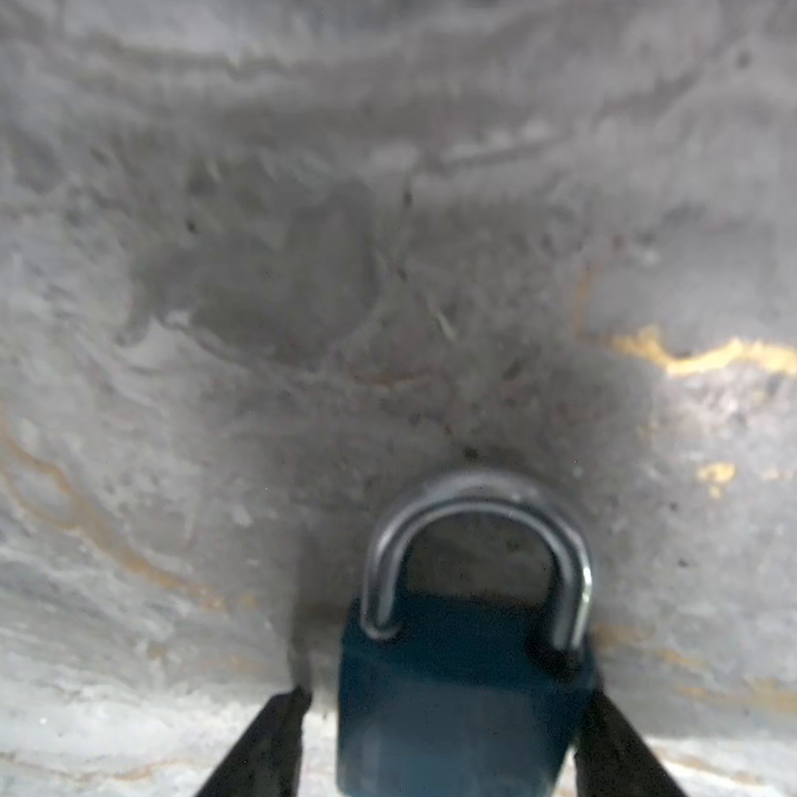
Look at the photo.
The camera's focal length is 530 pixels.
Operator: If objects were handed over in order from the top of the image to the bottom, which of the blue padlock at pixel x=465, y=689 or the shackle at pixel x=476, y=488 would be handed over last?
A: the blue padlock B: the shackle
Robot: A
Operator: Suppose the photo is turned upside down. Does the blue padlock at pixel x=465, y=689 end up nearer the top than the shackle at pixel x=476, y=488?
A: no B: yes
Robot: B
